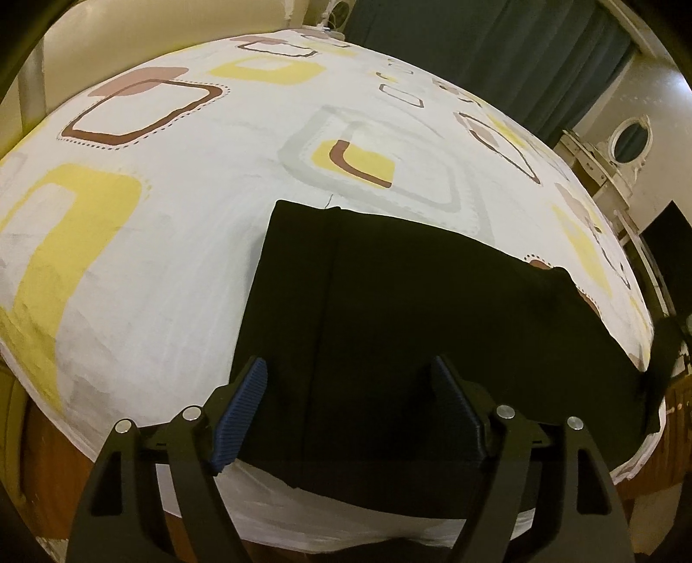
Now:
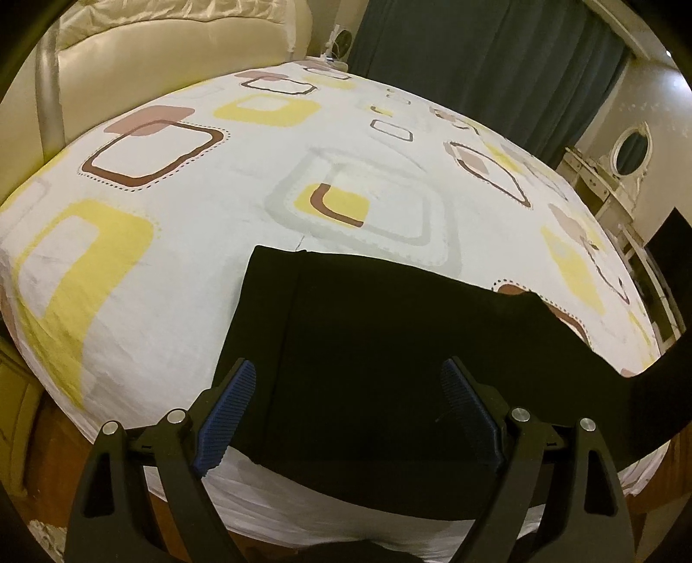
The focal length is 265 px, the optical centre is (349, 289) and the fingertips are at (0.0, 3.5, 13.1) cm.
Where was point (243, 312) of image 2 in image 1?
[264, 284]
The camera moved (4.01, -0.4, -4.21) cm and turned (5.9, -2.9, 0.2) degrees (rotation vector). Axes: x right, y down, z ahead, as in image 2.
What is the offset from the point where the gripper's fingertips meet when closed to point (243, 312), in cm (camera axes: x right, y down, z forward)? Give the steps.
Same point in image 1: (264, 284)
Lens distortion: too large to triangulate
Depth by eye ≈ 18.7 cm
Right of the camera ≈ -7.9 cm
Down from the camera ≈ 1.7 cm
Offset = (right, down, depth) − fingertips = (-7.9, 1.7, 18.7) − (0.0, 3.5, 13.1) = (-7.9, -1.8, 5.6) cm
Between the fingers? no
